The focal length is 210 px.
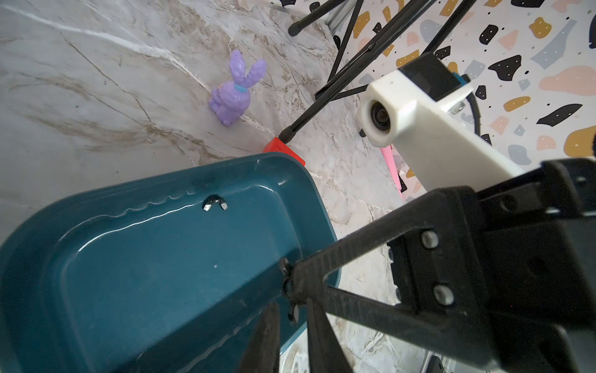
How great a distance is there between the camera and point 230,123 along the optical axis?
274 millimetres

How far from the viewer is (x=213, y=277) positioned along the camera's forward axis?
0.707 ft

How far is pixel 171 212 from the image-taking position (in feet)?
0.671

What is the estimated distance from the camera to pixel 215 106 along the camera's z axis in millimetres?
259

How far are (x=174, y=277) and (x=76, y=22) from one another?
0.251 meters

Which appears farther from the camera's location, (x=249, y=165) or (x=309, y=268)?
(x=249, y=165)

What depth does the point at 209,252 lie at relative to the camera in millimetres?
219

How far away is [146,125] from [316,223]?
208mm

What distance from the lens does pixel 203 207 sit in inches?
8.70

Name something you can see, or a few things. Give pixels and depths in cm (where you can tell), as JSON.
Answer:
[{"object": "small metal wing nut", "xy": [292, 312], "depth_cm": 9.3}, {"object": "red block", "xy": [283, 148]}, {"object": "purple bunny", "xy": [233, 93], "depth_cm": 23.0}, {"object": "box floor", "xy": [129, 274], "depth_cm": 17.6}]

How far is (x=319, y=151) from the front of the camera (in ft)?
1.201

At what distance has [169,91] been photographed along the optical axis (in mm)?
240

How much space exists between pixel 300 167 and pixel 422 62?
14.3cm

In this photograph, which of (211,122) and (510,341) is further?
(211,122)

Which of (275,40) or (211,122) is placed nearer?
(211,122)

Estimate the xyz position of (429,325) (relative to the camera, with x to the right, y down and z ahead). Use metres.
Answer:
(0.051, 0.047, 0.079)

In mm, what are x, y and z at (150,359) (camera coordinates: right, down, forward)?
(-118, 126, 171)

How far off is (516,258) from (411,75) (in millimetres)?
88
